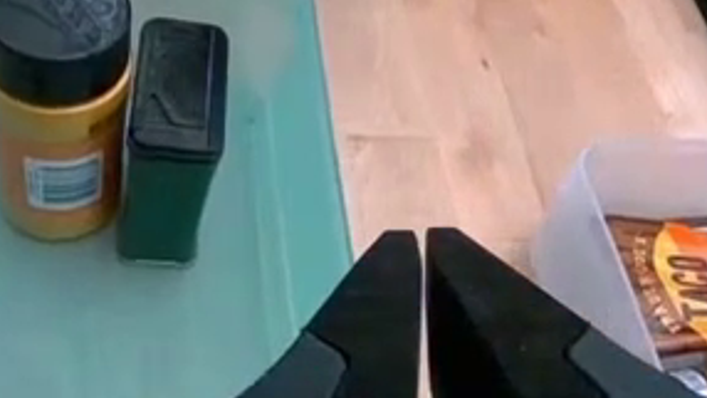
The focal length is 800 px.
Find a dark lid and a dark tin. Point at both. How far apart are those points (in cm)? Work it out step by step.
Dark lid: at (58, 97), depth ≈ 24.3 cm
Dark tin: at (171, 139), depth ≈ 25.7 cm
Offset in the image plane ≈ 3.4 cm
Depth offset = 25.7 - 24.3 = 1.4 cm
Straight-line distance = sqrt(offset in the image plane^2 + depth offset^2) = sqrt(3.4^2 + 1.4^2) = 3.7 cm
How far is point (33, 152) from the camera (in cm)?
26.3
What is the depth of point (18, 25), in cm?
23.5
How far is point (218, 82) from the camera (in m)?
0.27
